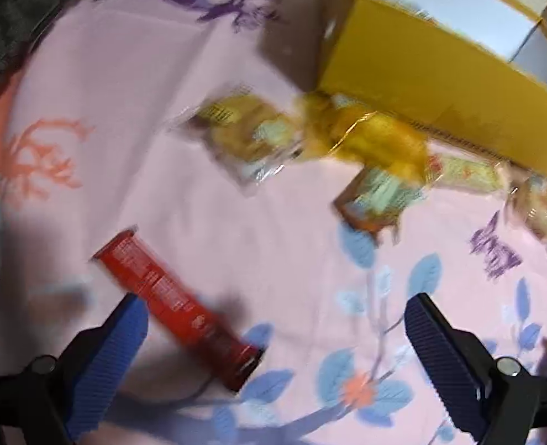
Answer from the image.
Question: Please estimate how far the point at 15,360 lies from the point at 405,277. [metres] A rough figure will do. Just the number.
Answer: 0.29

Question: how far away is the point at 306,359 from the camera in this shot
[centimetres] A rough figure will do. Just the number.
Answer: 21

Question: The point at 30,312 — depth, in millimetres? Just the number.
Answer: 175

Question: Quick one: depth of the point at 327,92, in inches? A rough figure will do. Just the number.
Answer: 11

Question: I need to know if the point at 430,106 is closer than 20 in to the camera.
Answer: yes

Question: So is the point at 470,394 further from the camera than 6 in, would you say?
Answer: no

